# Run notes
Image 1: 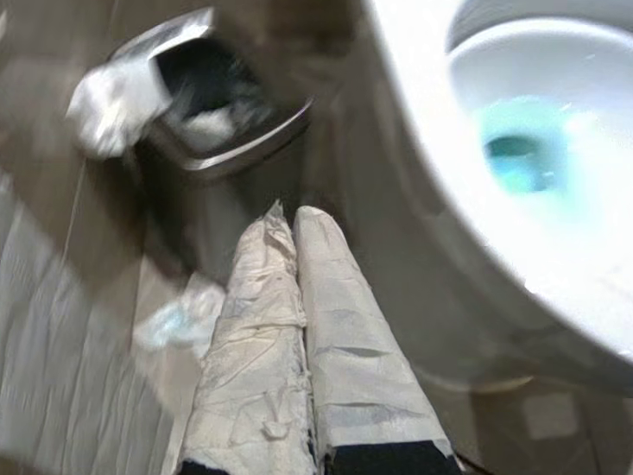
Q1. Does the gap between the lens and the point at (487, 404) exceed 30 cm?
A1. Yep

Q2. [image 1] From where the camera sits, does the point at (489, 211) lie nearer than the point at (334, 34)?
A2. Yep

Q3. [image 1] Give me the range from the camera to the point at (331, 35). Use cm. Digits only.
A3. 112.6

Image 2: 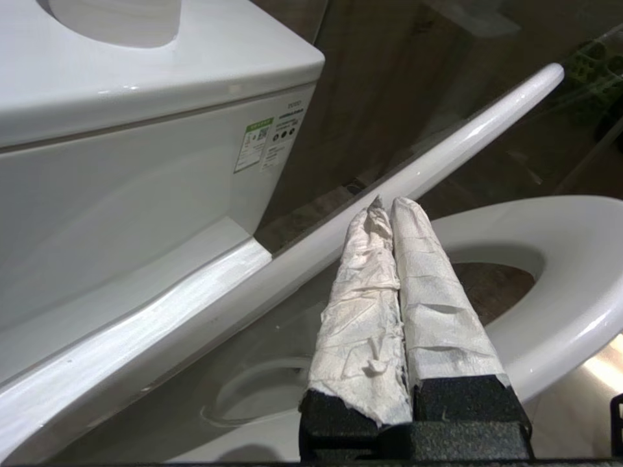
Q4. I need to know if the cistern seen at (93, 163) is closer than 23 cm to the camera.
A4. Nope

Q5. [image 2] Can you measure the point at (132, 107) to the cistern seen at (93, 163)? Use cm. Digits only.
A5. 5.4

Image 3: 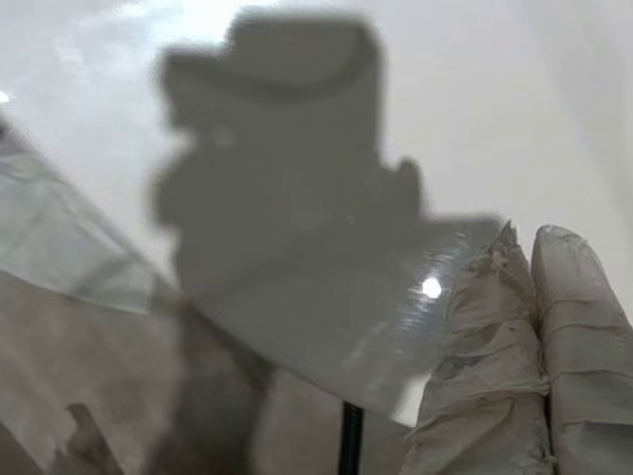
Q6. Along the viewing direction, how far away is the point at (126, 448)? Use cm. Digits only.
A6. 82.3

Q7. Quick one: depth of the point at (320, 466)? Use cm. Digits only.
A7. 84.8

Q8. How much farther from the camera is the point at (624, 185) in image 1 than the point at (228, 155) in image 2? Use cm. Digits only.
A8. 12.1

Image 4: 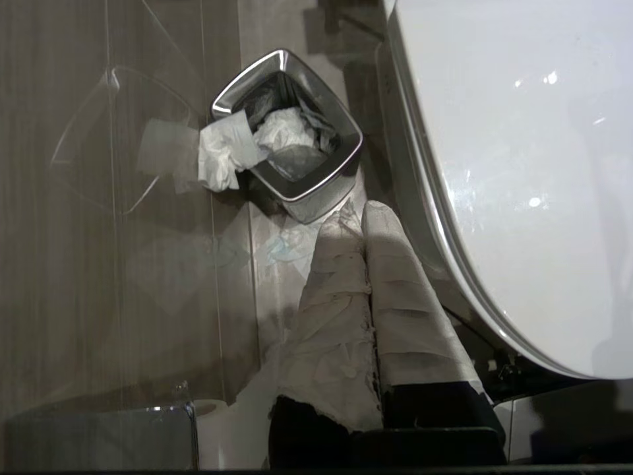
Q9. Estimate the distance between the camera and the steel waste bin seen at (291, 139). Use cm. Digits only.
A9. 80.7

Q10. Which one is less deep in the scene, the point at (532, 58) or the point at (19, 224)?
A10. point at (19, 224)

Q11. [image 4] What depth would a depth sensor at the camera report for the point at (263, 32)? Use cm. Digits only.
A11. 101.7

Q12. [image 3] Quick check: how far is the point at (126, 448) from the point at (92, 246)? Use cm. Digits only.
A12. 21.4

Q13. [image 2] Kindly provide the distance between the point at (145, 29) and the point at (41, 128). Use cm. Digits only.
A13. 11.8

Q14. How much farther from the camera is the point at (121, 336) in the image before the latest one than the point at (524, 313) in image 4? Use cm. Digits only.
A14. 29.9

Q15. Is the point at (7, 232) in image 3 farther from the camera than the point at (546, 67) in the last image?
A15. Yep

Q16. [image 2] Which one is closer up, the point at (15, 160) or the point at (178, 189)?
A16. point at (15, 160)

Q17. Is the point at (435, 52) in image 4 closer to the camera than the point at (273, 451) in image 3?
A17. Yep

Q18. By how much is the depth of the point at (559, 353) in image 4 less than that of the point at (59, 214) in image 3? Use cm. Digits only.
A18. 26.9

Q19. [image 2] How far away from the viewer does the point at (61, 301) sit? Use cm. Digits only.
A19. 43.1

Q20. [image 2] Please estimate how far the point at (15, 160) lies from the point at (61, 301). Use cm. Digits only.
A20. 18.5

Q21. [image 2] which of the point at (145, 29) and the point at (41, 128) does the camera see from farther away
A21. point at (145, 29)

